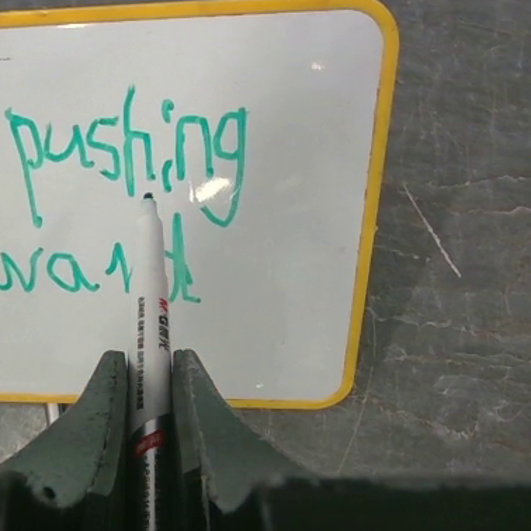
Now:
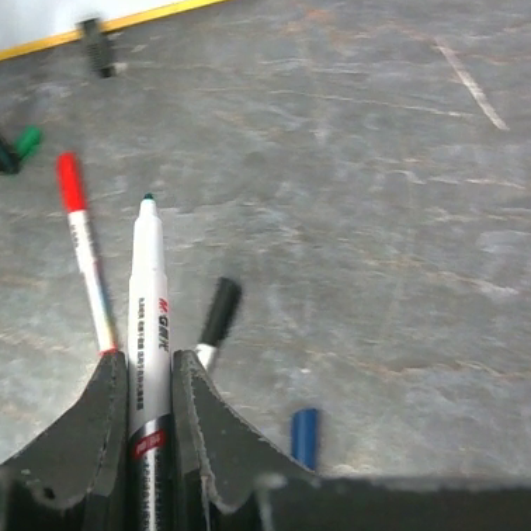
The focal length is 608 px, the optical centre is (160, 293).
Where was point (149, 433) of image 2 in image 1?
moved
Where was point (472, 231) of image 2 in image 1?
[429, 372]
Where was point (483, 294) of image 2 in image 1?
[438, 436]
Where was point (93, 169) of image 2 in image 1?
hidden
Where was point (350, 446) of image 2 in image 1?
out of view
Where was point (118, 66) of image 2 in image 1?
hidden
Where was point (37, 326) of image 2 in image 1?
out of view
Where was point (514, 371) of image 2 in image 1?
hidden
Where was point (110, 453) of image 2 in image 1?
on the gripper
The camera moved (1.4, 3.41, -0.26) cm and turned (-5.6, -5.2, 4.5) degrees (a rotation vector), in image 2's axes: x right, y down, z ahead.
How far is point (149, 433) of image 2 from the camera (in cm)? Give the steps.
Match in image 1: it moved, so can't triangulate
Estimated depth ≈ 11.7 cm
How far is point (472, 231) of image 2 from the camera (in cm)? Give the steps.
Match in image 1: (429, 372)
Lens distortion: small
Without the rotation = (429, 372) rotated by (5.6, 5.2, -4.5) degrees = (499, 290)
Disparity in y = 290 - 231 = 59 px
Pixels from centre = 290 - 293 = -3 px
Depth = (focal length · move down - pixels from centre · move ahead) / disparity = (608 · 3.41 - (-3) · (-0.26)) / 59 = (2073.28 - 0.78) / 59 = 2072.5 / 59 = 35.1 cm
